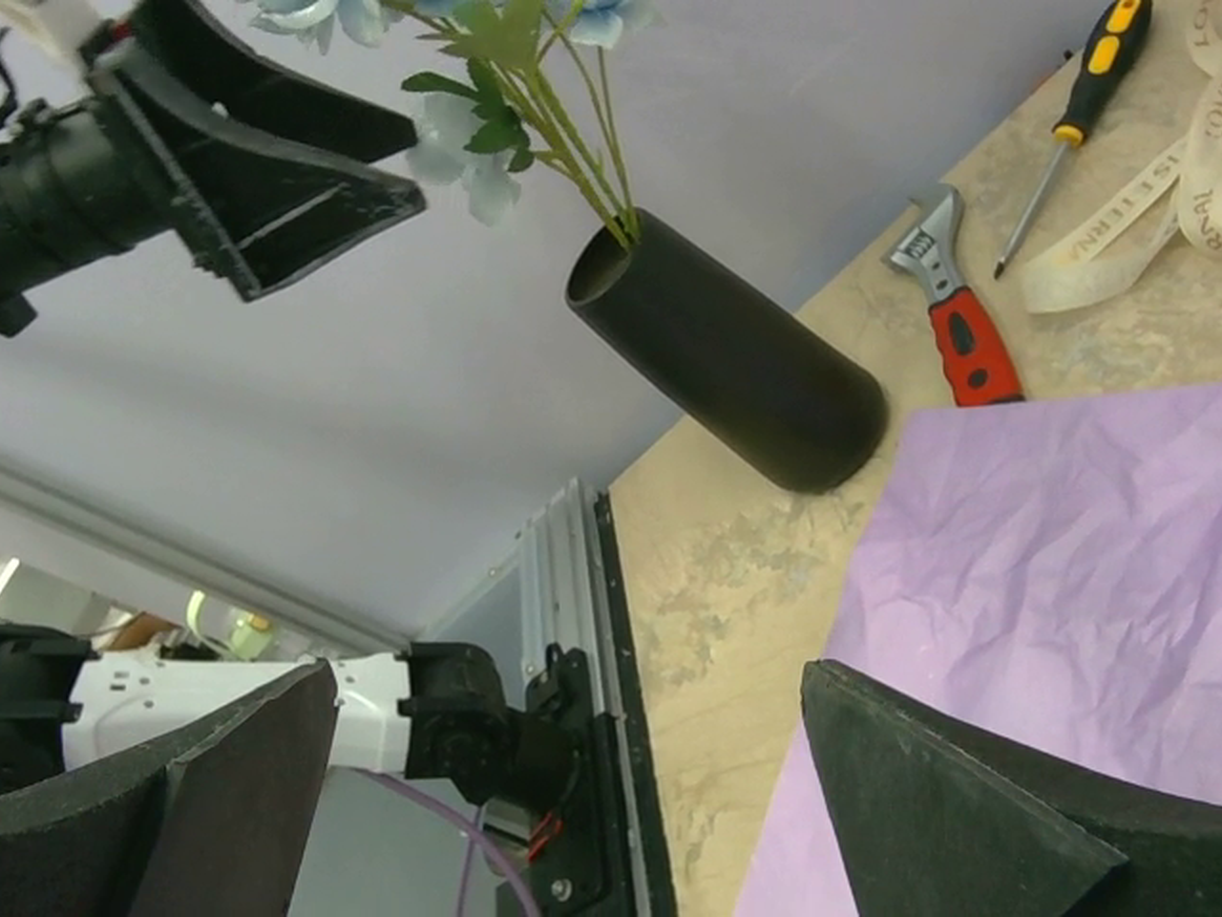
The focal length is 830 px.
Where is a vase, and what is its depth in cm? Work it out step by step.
Location: (789, 402)
Edges: (584, 249), (864, 461)
Size in pixels = √((864 - 584)² + (461 - 249)²) = 351 px
Real size ≈ 22.3 cm
Depth = focal length × real size / size in pixels = 830 × 22.3 / 351 = 52.7 cm
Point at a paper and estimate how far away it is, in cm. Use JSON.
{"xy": [1110, 593], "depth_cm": 37.1}
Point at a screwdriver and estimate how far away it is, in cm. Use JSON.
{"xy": [1110, 56], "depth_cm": 51.0}
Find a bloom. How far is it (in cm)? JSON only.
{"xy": [445, 163], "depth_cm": 45.3}
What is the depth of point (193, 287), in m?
0.660
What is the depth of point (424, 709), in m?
0.519
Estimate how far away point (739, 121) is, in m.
0.610
